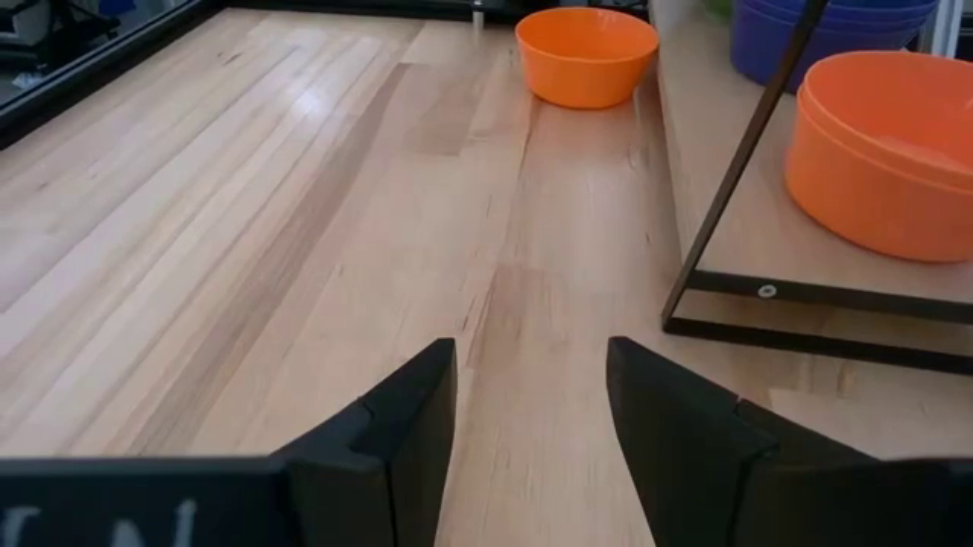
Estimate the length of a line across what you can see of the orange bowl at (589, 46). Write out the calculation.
Actual size ~ 10.1 cm
Edges: (522, 57), (649, 57)
Size in the image = 649 - 522 = 127 px
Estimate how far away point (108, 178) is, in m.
0.342
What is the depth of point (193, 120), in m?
0.398
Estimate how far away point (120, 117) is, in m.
0.400
